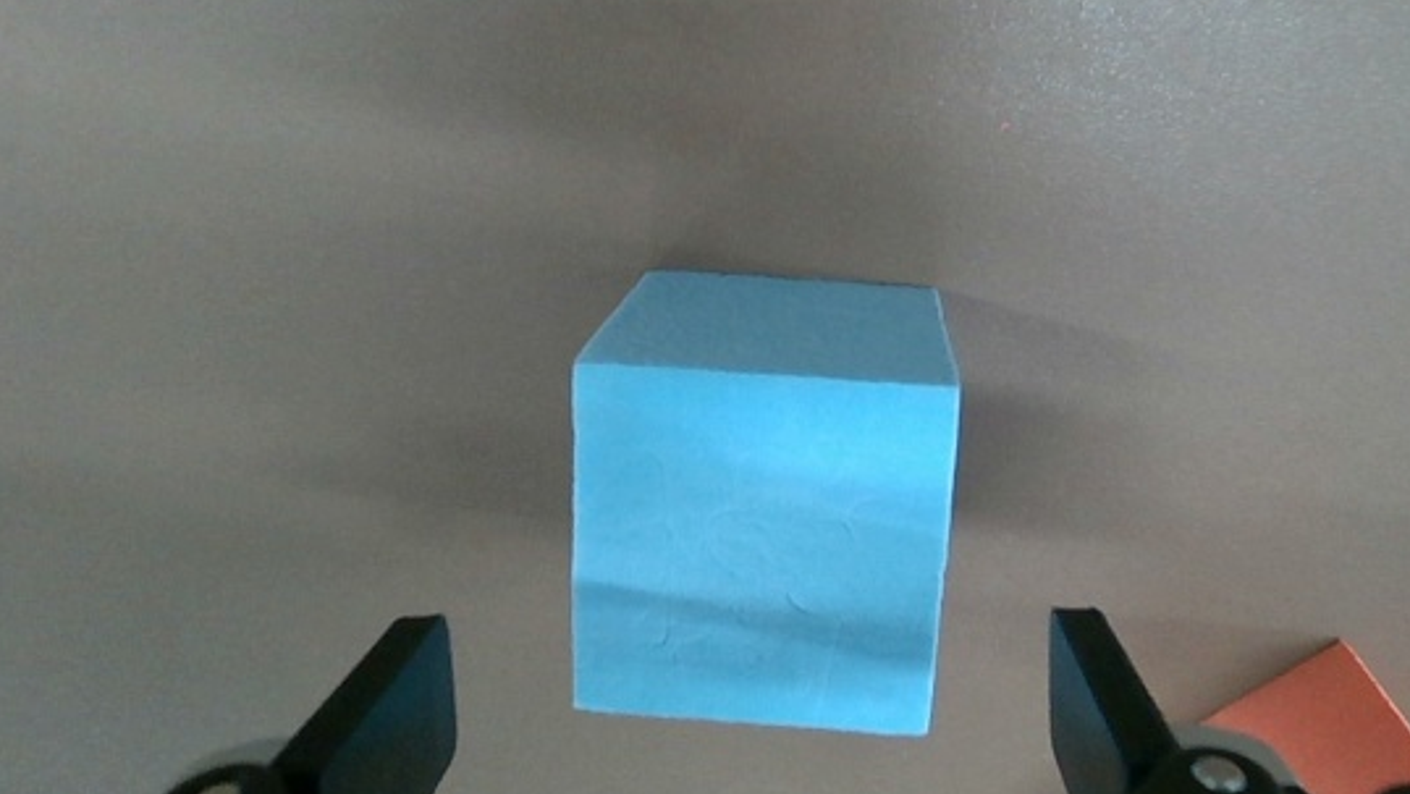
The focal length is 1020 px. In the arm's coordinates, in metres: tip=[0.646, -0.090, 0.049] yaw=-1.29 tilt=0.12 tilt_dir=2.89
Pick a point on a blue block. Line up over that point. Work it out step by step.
Blue block: pixel (763, 420)
Spot straight below the gripper: (751, 630)
Error right in the image ~ 0.004 m
Error up in the image ~ 0.037 m
Image right, in the arm's axes = (cos(yaw), sin(yaw)) = (cos(-1.29), sin(-1.29)) = (0.277, -0.961)
Image up, in the arm's axes = (-sin(yaw), cos(yaw)) = (0.961, 0.277)
Move = error right * image right + error up * image up = 0.004 * (0.277, -0.961) + 0.037 * (0.961, 0.277) = (0.037, 0.006) m
New position = tip + move = (0.646, -0.090) + (0.037, 0.006) = (0.683, -0.084) m
Length of the move = sqrt(0.037**2 + 0.006**2) = 0.037 m
Lined up before moving (within 0.02 m)? 0.037 >= 0.02, so no
